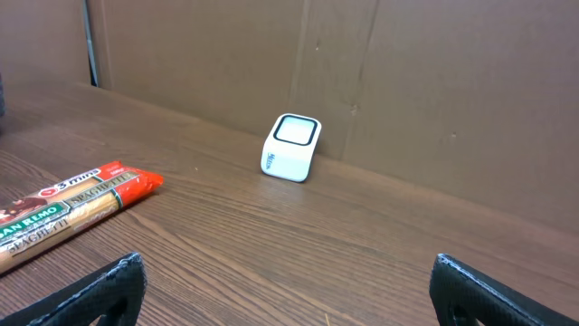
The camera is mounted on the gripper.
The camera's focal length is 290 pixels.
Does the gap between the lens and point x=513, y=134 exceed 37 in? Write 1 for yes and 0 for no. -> 0
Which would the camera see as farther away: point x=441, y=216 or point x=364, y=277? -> Point x=441, y=216.
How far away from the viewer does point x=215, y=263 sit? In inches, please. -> 13.2 in.
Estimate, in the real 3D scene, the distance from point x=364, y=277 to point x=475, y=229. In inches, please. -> 9.8 in.
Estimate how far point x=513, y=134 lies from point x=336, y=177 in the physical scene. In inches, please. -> 12.2 in.
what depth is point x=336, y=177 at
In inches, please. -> 22.6 in.
